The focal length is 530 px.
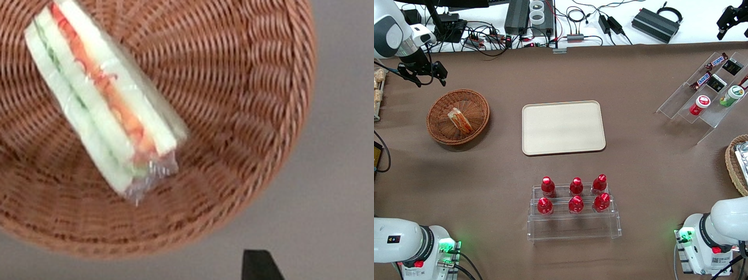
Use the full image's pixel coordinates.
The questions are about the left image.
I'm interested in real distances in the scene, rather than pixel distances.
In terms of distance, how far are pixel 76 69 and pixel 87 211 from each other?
13.2 centimetres

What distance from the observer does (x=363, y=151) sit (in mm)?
468

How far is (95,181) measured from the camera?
1.432 feet

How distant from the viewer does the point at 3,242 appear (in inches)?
18.09

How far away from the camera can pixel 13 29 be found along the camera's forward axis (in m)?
0.389

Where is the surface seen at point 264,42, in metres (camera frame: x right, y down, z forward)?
(0.057, -0.074, 0.399)

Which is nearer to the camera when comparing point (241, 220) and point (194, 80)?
point (194, 80)

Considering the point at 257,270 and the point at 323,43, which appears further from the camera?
the point at 323,43

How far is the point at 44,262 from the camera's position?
0.470 meters

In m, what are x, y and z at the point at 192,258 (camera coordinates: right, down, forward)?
(0.003, 0.103, 0.484)

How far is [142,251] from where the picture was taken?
413 millimetres

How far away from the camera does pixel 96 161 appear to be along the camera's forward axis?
323 millimetres

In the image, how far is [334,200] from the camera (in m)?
0.481

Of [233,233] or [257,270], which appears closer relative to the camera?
[257,270]

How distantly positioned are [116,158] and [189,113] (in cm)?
11.9

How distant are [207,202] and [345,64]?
159 mm

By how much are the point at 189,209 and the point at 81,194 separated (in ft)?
0.289
